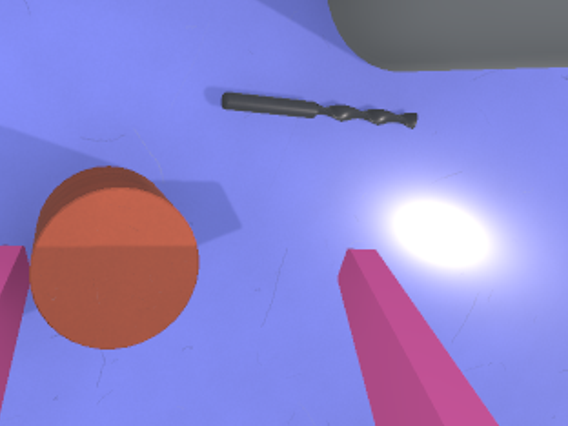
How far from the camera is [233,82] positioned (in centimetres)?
12.8

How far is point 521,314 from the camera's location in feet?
0.65

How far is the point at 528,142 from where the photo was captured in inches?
7.07

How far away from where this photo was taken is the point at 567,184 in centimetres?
19.2

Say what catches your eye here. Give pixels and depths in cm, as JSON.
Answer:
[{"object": "cylinder", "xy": [111, 259], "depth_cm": 9.8}]

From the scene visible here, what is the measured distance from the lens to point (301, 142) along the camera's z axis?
14.2 cm

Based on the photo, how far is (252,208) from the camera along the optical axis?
5.53 inches

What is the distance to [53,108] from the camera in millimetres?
108

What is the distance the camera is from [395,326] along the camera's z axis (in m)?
0.10
